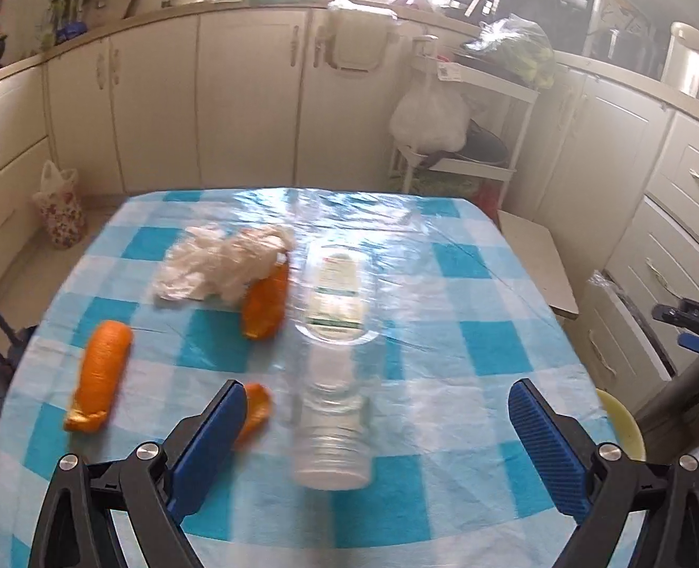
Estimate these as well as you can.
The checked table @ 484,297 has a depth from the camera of 29 cm.
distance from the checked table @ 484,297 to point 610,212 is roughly 60 cm
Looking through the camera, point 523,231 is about 76 cm away.
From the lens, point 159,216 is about 33 cm away.
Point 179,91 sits 85 cm from the camera.
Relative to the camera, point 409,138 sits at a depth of 84 cm.
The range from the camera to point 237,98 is 91 cm.
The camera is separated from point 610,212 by 58 cm.
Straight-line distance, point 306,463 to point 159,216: 33 cm.
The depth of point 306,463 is 14 cm.
